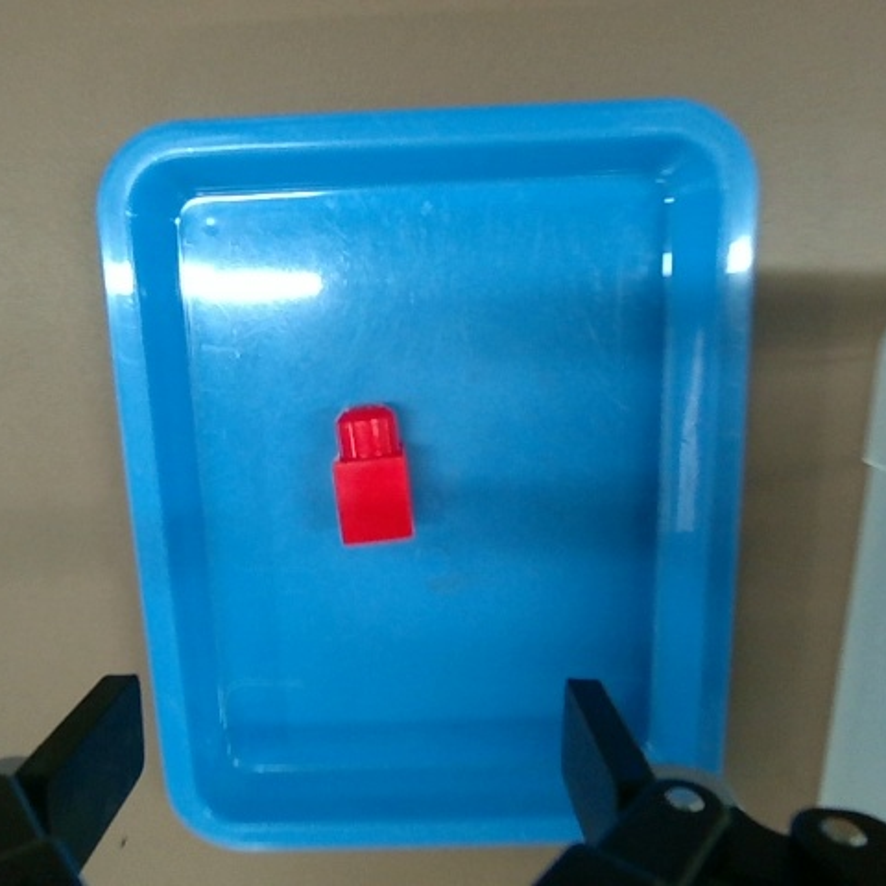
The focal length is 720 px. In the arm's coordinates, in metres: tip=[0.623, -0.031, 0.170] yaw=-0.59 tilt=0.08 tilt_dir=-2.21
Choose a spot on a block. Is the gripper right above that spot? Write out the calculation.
Block: at (371, 477)
Going straight down, the gripper lands at: (374, 537)
Error right in the image ≈ -0.001 m
Error up in the image ≈ 0.027 m
Image right, in the arm's axes = (cos(yaw), sin(yaw)) = (cos(-0.59), sin(-0.59)) = (0.831, -0.556)
Image up, in the arm's axes = (-sin(yaw), cos(yaw)) = (0.556, 0.831)
Move = error right · image right + error up · image up = -0.001 · (0.831, -0.556) + 0.027 · (0.556, 0.831) = (0.014, 0.023) m
New position = tip + move = (0.623, -0.031) + (0.014, 0.023) = (0.637, -0.008) m
Length of the move = √(0.014² + 0.023²) = 0.027 m
Lined up (within 0.02 m)? 0.027 ≥ 0.02, so no
